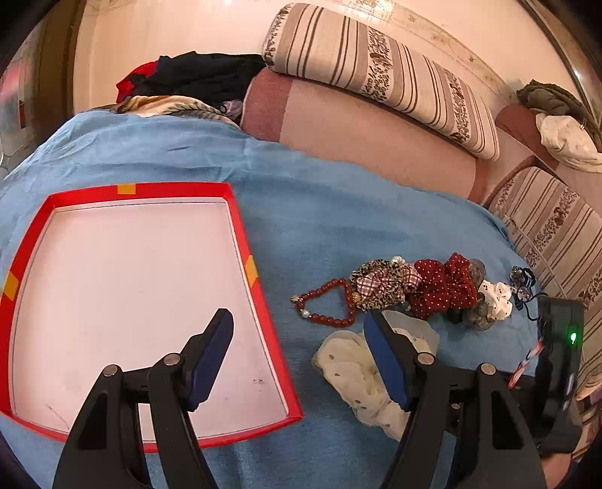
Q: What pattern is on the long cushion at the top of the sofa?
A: Stripes with dark floral designs
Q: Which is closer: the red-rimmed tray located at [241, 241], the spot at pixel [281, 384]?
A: The spot at pixel [281, 384].
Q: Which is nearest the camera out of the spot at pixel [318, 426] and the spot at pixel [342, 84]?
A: The spot at pixel [318, 426].
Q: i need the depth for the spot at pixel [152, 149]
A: 13.0 in.
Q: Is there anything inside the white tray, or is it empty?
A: The white tray is empty.
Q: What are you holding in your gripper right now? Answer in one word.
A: Nothing
